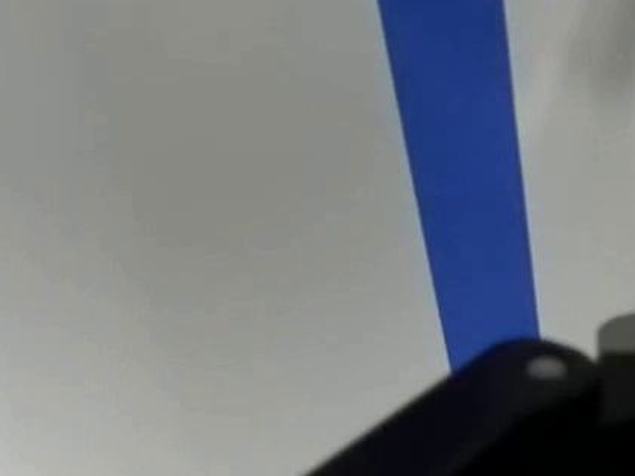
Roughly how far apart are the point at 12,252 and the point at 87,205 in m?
0.026

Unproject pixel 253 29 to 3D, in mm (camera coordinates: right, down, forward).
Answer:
(-12, -42, 226)

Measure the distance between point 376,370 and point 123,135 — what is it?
92 mm

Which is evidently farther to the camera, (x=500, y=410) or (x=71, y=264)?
(x=71, y=264)

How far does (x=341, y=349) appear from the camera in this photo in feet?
0.959

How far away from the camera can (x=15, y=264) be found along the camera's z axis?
0.930 feet

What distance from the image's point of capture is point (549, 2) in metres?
0.211

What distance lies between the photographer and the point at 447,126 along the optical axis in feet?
0.777

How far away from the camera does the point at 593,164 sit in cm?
23.8

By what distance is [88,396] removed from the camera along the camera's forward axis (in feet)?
1.040

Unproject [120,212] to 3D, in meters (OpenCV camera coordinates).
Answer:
(-0.043, -0.006, 0.268)

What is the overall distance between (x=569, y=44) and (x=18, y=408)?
0.611 feet

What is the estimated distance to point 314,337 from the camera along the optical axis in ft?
0.951

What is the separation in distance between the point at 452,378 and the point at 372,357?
0.174 m

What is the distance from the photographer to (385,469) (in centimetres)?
10.5

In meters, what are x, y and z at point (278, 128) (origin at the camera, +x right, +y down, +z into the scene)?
(-0.008, -0.024, 0.243)

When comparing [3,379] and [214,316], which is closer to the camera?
[214,316]

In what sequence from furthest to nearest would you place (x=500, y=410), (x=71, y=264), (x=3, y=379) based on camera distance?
(x=3, y=379) → (x=71, y=264) → (x=500, y=410)

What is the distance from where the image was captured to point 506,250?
26.0 cm

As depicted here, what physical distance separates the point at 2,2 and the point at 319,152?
0.223 ft

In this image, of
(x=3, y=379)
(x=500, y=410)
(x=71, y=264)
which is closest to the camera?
(x=500, y=410)

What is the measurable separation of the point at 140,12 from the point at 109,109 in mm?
27
